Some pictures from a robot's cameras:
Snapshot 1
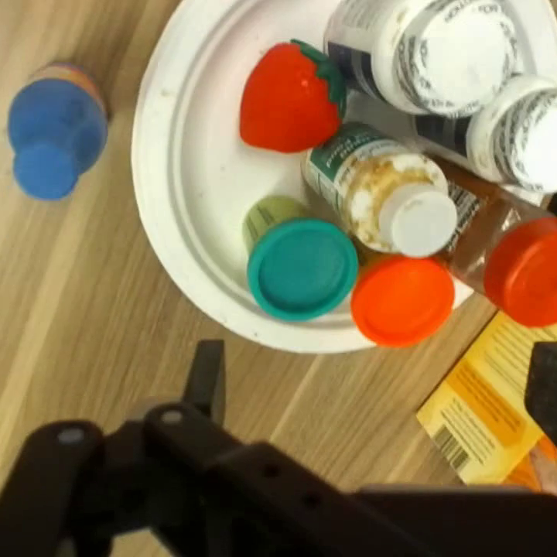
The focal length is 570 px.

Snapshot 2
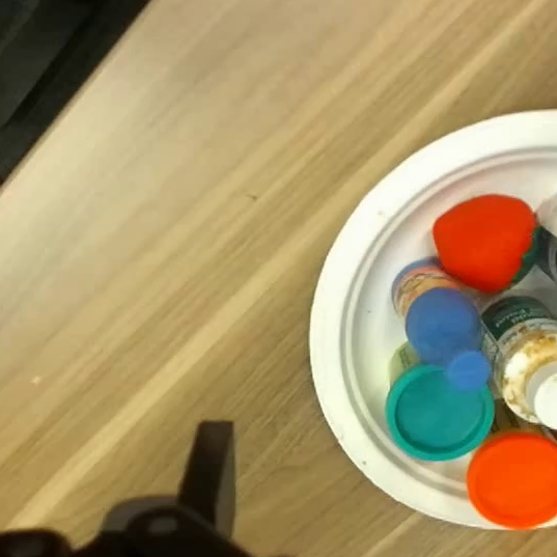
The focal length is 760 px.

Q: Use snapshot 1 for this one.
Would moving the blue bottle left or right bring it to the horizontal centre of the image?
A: right
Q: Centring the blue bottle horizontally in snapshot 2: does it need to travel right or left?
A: left
